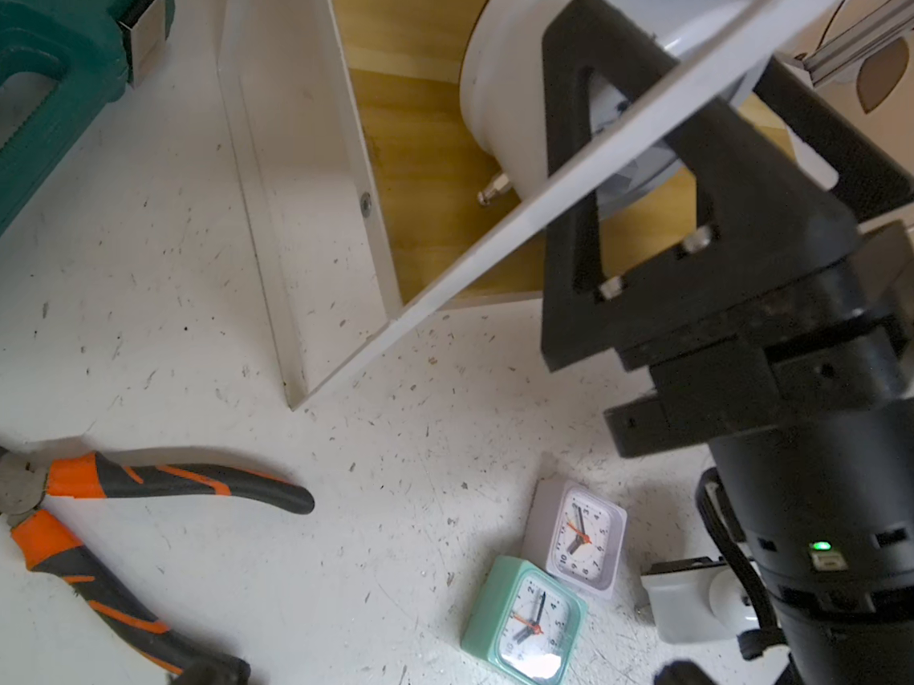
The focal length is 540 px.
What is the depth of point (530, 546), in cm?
35.7
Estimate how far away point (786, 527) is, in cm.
14.2
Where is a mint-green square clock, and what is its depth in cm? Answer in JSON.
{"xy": [530, 614], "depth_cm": 32.0}
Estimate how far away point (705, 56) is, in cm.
9.5
